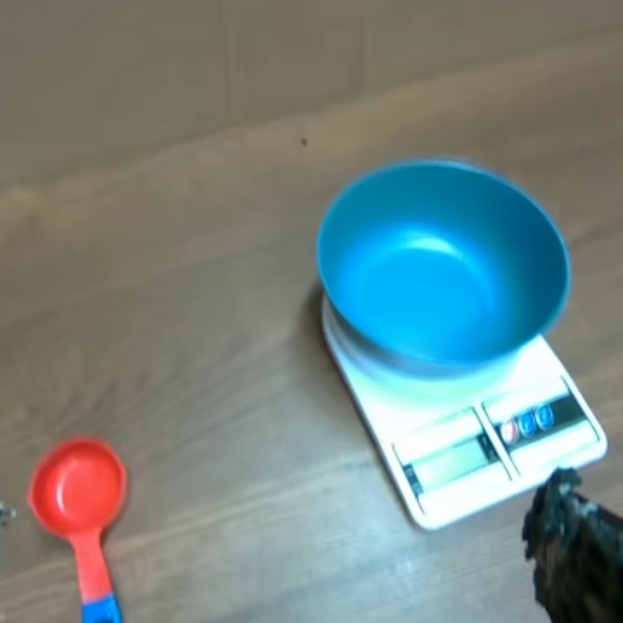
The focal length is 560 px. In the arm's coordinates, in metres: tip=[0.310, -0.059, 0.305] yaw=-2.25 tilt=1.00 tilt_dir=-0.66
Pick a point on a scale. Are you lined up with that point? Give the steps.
Scale: pixel (478, 431)
Where the gripper would land, going straight down: (281, 615)
Offset right in the image ≈ 0.140 m
Offset up in the image ≈ 0.115 m
Image right, in the arm's axes = (cos(yaw), sin(yaw)) = (cos(-2.25), sin(-2.25)) = (-0.628, -0.778)
Image up, in the arm's axes = (-sin(yaw), cos(yaw)) = (0.778, -0.628)
Move = offset right × image right + offset up × image up = 0.140 × (-0.628, -0.778) + 0.115 × (0.778, -0.628) = (0.002, -0.181) m
New position = tip + move = (0.310, -0.059) + (0.002, -0.181) = (0.312, -0.240) m
Distance to move = √(0.002² + (-0.181)²) = 0.181 m
Lined up (within 0.02 m)? 0.181 ≥ 0.02, so no
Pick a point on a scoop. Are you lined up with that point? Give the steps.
Scoop: pixel (78, 485)
Where the gripper would land, going straight down: (281, 615)
Offset right in the image ≈ -0.144 m
Offset up in the image ≈ 0.082 m
Image right, in the arm's axes = (cos(yaw), sin(yaw)) = (cos(-2.25), sin(-2.25)) = (-0.628, -0.778)
Image up, in the arm's axes = (-sin(yaw), cos(yaw)) = (0.778, -0.628)
Move = offset right × image right + offset up × image up = -0.144 × (-0.628, -0.778) + 0.082 × (0.778, -0.628) = (0.154, 0.061) m
New position = tip + move = (0.310, -0.059) + (0.154, 0.061) = (0.464, 0.002) m
Distance to move = √(0.154² + 0.061²) = 0.166 m
Lined up (within 0.02 m)? 0.166 ≥ 0.02, so no
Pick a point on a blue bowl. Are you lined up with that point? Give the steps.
Blue bowl: pixel (443, 251)
Where the gripper would land, going straight down: (281, 615)
Offset right in the image ≈ 0.131 m
Offset up in the image ≈ 0.258 m
Image right, in the arm's axes = (cos(yaw), sin(yaw)) = (cos(-2.25), sin(-2.25)) = (-0.628, -0.778)
Image up, in the arm's axes = (-sin(yaw), cos(yaw)) = (0.778, -0.628)
Move = offset right × image right + offset up × image up = 0.131 × (-0.628, -0.778) + 0.258 × (0.778, -0.628) = (0.118, -0.264) m
New position = tip + move = (0.310, -0.059) + (0.118, -0.264) = (0.428, -0.323) m
Distance to move = √(0.118² + (-0.264)²) = 0.289 m
Lined up (within 0.02 m)? 0.289 ≥ 0.02, so no
